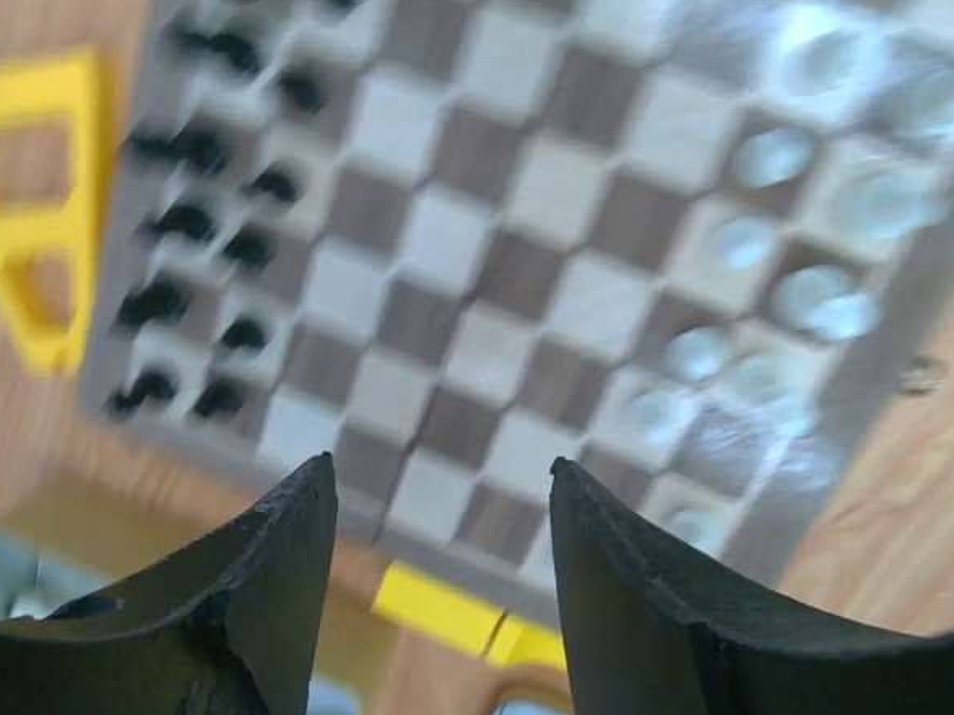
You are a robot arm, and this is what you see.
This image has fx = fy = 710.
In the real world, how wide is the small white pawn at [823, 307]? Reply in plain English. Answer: The physical width of the small white pawn at [823, 307] comes out to 0.02 metres.
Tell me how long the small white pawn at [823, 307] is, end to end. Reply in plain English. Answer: Measured end to end, the small white pawn at [823, 307] is approximately 0.03 metres.
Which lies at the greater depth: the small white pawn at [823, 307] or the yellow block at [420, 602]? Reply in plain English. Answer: As for the small white pawn at [823, 307] and the yellow block at [420, 602], the farther away is the yellow block.
